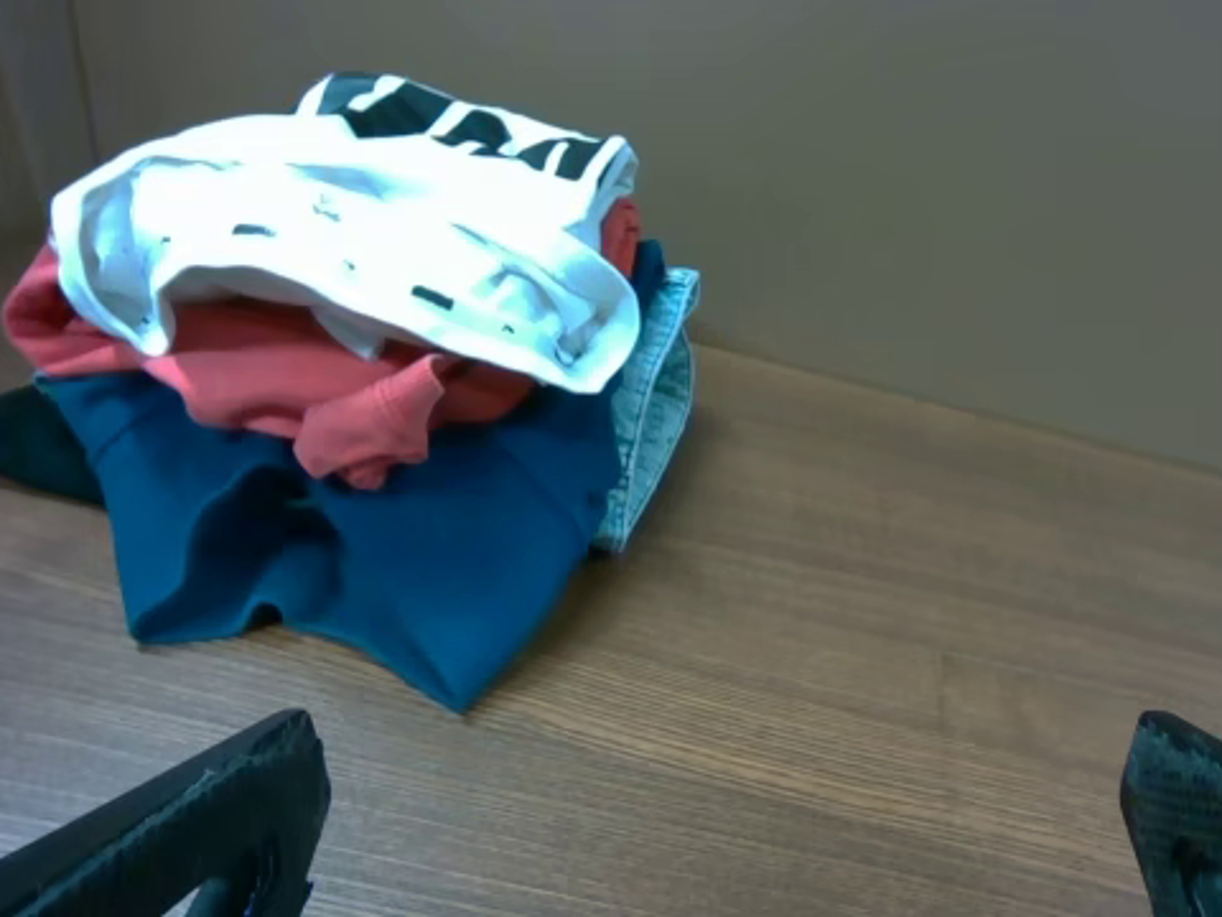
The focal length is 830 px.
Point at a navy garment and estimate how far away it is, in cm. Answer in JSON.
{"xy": [416, 569], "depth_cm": 30.3}
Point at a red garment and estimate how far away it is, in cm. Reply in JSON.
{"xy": [258, 368], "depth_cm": 28.6}
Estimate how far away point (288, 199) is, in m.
0.28
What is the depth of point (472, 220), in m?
0.30
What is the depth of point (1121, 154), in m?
0.52
